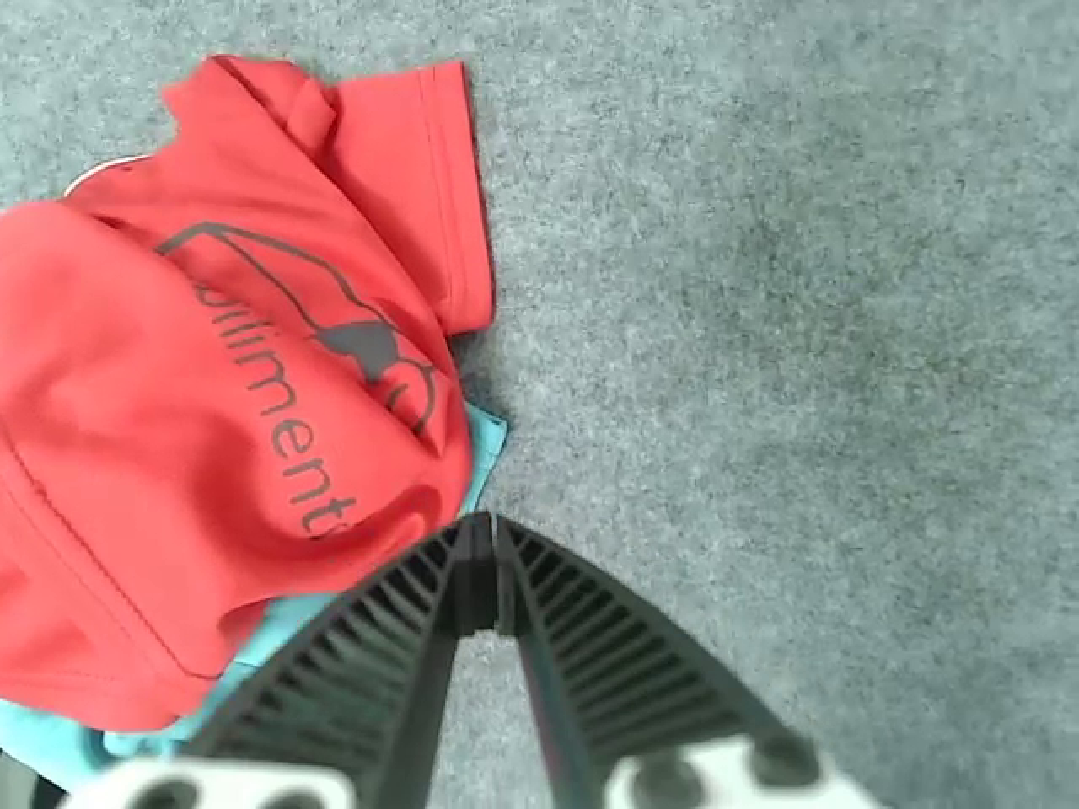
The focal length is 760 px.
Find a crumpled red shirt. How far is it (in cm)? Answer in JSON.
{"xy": [218, 405], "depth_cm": 20.4}
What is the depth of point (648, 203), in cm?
25.7
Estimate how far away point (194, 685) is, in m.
0.195
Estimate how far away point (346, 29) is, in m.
0.261
